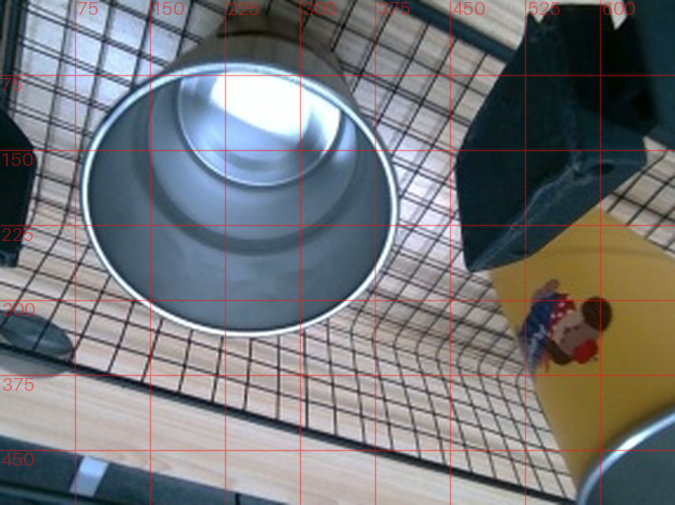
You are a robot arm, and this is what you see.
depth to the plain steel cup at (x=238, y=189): 0.203 m
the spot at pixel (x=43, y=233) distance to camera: 0.213 m
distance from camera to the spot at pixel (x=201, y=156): 0.199 m
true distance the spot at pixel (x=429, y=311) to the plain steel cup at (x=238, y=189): 0.119 m
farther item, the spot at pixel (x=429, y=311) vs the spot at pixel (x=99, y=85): the spot at pixel (x=429, y=311)
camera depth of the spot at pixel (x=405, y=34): 0.188 m
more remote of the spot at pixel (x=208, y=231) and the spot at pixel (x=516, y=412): the spot at pixel (x=516, y=412)
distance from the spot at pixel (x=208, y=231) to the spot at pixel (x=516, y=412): 0.231 m
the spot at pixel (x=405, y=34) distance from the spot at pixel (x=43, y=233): 0.170 m
